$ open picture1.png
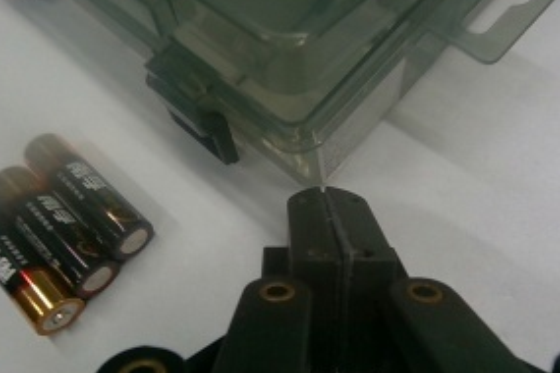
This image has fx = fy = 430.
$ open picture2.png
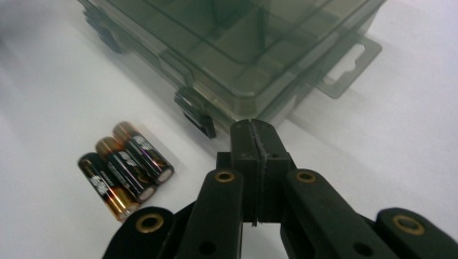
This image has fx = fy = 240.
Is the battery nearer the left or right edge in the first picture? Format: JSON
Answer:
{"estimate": "left"}
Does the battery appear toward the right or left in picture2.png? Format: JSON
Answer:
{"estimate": "left"}
